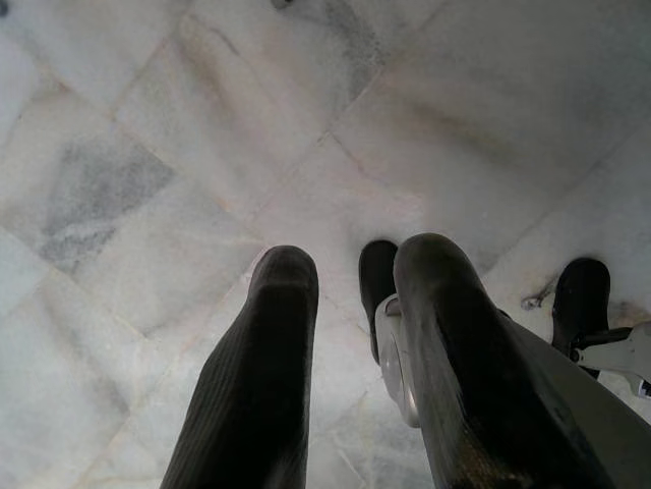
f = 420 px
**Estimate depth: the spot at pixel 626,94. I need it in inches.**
roughly 23.6 inches

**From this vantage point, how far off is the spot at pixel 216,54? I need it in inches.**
roughly 25.0 inches

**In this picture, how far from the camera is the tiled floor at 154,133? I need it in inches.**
roughly 25.5 inches

